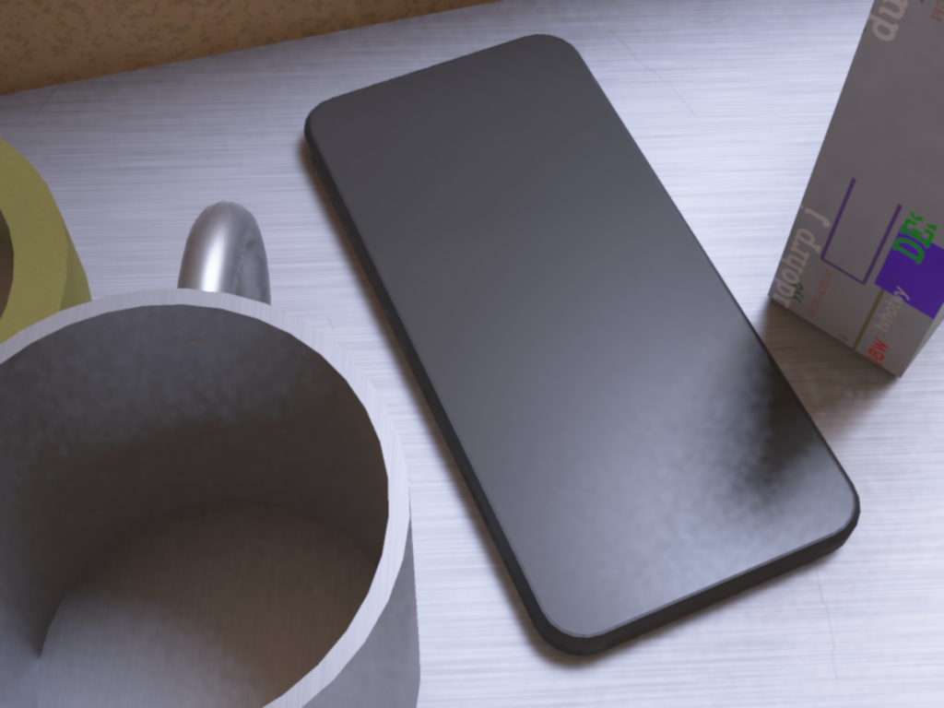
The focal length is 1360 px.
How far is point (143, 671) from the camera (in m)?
0.261
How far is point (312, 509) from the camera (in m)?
0.275
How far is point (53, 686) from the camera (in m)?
0.260
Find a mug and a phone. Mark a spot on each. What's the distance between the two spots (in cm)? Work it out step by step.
Mug: at (200, 502), depth ≈ 27.9 cm
Phone: at (575, 345), depth ≈ 29.5 cm
Difference across the image ≈ 8.5 cm
Depth difference = 29.5 − 27.9 = 1.6 cm
Total distance = √(difference across the image² + depth difference²) = √(8.5² + 1.6²) = 8.6 cm
